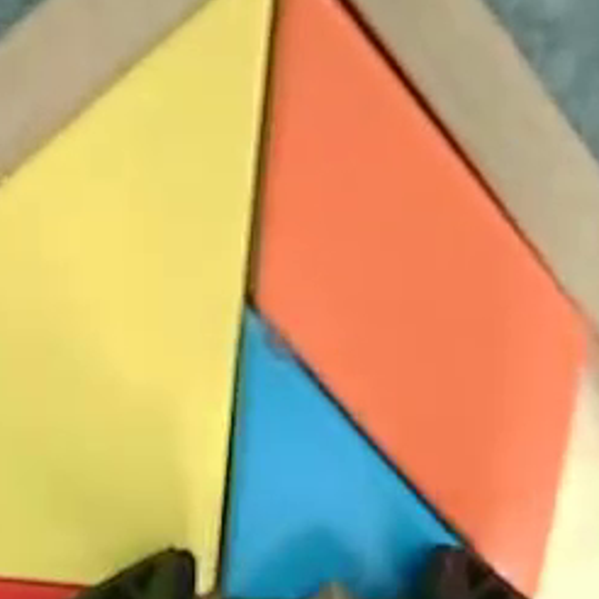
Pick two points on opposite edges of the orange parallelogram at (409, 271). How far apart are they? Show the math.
True size ≈ 2.5 cm
Opposite edges: (301, 355), (494, 207)
Size in pixels = sqrt((494 - 301)^2 + (355 - 207)^2) = 243 px
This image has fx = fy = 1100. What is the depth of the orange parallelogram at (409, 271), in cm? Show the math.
Depth = focal length * true size / size in pixels = 1100 * 2.5 / 243 = 11.3 cm
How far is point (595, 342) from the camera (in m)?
0.119
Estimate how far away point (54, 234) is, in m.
0.111
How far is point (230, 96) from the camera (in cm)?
10.7
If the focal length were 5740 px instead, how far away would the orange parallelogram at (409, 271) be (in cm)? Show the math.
Depth = focal length * true size / size in pixels = 5740 * 2.5 / 243 = 59.1 cm
